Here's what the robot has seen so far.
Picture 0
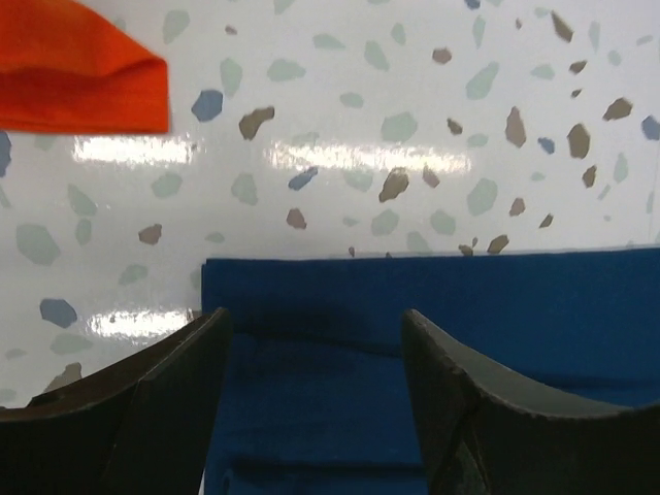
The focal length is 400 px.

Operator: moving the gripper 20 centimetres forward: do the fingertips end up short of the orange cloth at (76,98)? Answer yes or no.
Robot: No.
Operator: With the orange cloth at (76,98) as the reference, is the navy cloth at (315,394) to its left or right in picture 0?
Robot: right
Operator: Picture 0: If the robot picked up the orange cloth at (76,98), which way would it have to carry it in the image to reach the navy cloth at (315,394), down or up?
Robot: down
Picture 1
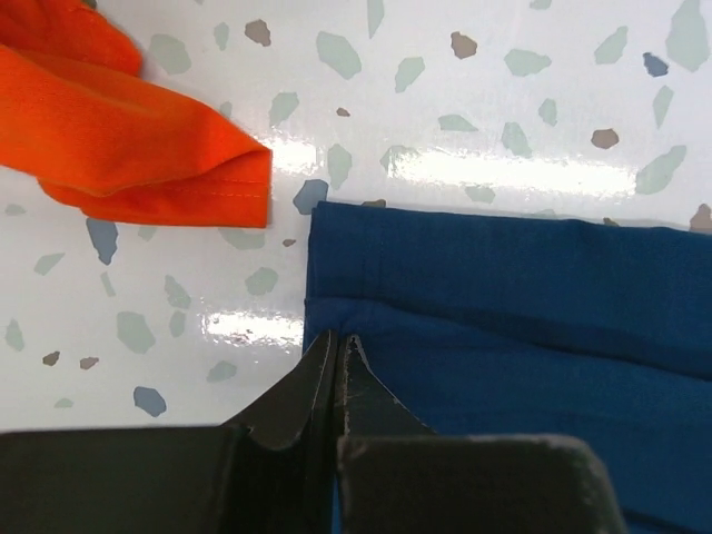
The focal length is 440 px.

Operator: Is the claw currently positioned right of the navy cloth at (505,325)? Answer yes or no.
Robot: No.
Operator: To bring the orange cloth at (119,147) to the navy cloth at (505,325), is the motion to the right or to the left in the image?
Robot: right
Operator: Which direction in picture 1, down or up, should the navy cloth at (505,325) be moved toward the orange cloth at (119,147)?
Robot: up
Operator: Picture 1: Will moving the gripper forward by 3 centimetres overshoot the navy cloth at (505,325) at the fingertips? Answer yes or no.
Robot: Yes.
